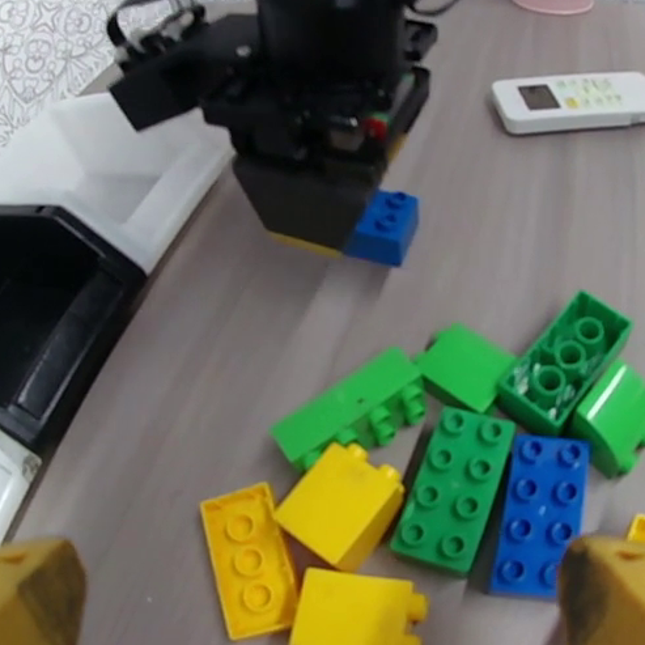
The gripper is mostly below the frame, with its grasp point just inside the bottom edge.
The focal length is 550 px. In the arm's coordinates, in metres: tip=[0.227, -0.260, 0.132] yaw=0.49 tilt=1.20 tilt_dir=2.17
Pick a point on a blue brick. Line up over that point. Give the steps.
Blue brick: at (551, 467)
Where the gripper would land: (385, 633)
Gap right in the image ≈ 0.068 m
Gap up in the image ≈ 0.055 m
Image right, in the arm's axes = (cos(yaw), sin(yaw)) = (cos(0.49), sin(0.49)) = (0.882, 0.471)
Image up, in the arm's axes = (-sin(yaw), cos(yaw)) = (-0.471, 0.882)
Move = gap right * image right + gap up * image up = 0.068 * (0.882, 0.471) + 0.055 * (-0.471, 0.882) = (0.034, 0.081) m
Target = tip + move = (0.227, -0.260) + (0.034, 0.081) = (0.261, -0.179) m
Length of the move = sqrt(0.034^2 + 0.081^2) = 0.088 m
Lined up already (within 0.02 m)? 0.088 >= 0.02, so no
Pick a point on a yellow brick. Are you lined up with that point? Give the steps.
Yellow brick: at (257, 581)
Where the gripper would land: (385, 633)
Gap right in the image ≈ -0.052 m
Gap up in the image ≈ 0.026 m
Image right, in the arm's axes = (cos(yaw), sin(yaw)) = (cos(0.49), sin(0.49)) = (0.882, 0.471)
Image up, in the arm's axes = (-sin(yaw), cos(yaw)) = (-0.471, 0.882)
Move = gap right * image right + gap up * image up = -0.052 * (0.882, 0.471) + 0.026 * (-0.471, 0.882) = (-0.058, -0.002) m
Target = tip + move = (0.227, -0.260) + (-0.058, -0.002) = (0.169, -0.262) m
Length of the move = sqrt((-0.058)^2 + (-0.002)^2) = 0.058 m
Lined up (within 0.02 m)? 0.058 >= 0.02, so no
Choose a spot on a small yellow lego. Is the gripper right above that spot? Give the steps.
Small yellow lego: at (340, 509)
Where the gripper would land: (385, 633)
Gap right in the image ≈ -0.013 m
Gap up in the image ≈ 0.048 m
Image right, in the arm's axes = (cos(yaw), sin(yaw)) = (cos(0.49), sin(0.49)) = (0.882, 0.471)
Image up, in the arm's axes = (-sin(yaw), cos(yaw)) = (-0.471, 0.882)
Move = gap right * image right + gap up * image up = -0.013 * (0.882, 0.471) + 0.048 * (-0.471, 0.882) = (-0.034, 0.036) m
Target = tip + move = (0.227, -0.260) + (-0.034, 0.036) = (0.193, -0.224) m
Length of the move = sqrt((-0.034)^2 + 0.036^2) = 0.050 m
Lined up (within 0.02 m)? 0.050 >= 0.02, so no
